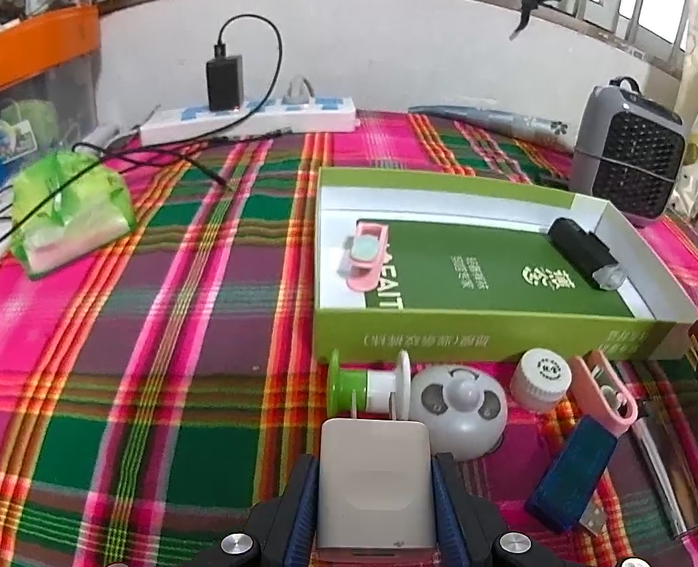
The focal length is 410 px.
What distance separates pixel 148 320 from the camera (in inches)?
8.19

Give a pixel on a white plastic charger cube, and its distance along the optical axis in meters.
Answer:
[376, 493], 0.098 meters

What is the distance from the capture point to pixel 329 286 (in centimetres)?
22.9

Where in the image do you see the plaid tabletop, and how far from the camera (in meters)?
(106, 374), 0.178 meters

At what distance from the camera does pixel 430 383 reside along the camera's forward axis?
159mm

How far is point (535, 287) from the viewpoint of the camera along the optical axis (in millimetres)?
242

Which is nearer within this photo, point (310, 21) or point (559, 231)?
point (559, 231)

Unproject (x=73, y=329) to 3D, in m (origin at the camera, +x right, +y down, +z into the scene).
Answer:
(-0.162, 0.019, 0.201)

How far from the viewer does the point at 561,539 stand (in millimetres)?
122

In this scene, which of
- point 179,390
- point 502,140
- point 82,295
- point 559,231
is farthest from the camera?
point 502,140

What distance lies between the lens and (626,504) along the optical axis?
5.17 inches

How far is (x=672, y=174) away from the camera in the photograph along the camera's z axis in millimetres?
296

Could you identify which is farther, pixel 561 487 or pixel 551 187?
pixel 551 187

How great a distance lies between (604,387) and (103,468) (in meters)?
0.238

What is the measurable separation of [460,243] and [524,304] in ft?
0.214

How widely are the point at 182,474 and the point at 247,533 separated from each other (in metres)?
0.084

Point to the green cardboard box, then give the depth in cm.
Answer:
(504, 334), 17.8 cm

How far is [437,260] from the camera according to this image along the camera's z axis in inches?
10.00

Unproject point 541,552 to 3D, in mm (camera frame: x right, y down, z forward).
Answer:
(39, 52, 62)

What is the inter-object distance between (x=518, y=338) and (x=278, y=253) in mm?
151
